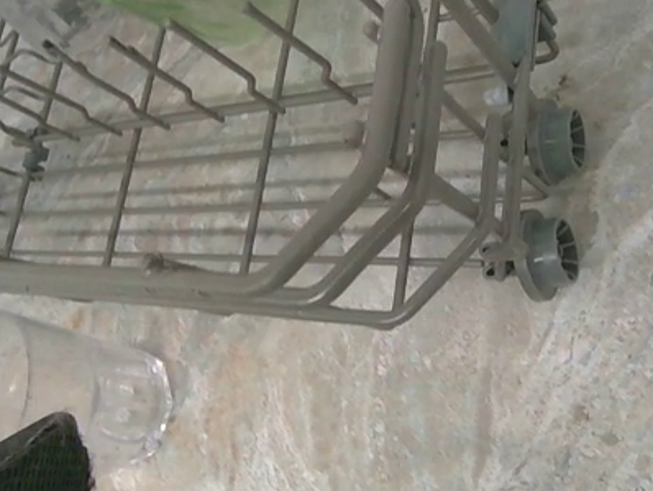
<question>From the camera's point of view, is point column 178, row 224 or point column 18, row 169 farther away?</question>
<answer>Point column 18, row 169</answer>
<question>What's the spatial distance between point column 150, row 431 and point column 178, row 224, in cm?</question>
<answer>About 12.1 cm</answer>
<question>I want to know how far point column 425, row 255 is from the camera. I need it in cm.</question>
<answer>About 29.7 cm</answer>
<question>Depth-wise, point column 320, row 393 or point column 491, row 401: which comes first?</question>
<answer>Point column 491, row 401</answer>
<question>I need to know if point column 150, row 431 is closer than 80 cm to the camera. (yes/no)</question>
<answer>Yes</answer>
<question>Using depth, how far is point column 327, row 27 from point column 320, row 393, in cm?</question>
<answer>About 20.8 cm</answer>
